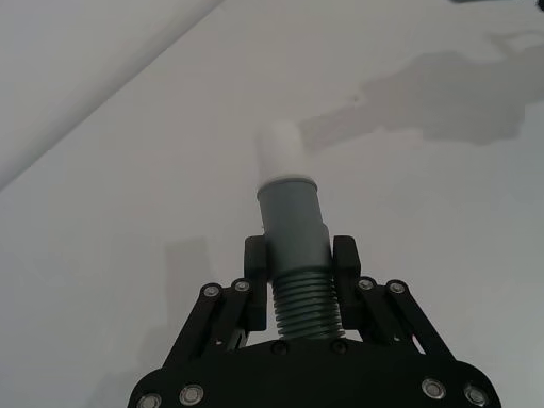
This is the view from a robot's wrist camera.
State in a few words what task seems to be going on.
Holding a grey ribbed tubular part against or near a pale surface.
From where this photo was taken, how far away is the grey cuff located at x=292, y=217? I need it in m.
0.159 metres
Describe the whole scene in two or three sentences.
A black two-jaw gripper holds a grey cylindrical piece with a ribbed lower section, pointing it toward a plain pale surface. Soft shadows fall across the surface, including a large dark one at the upper right. A diagonal edge crosses the upper left corner, and a bit of something dark shows at the top right.
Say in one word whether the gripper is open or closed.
Closed
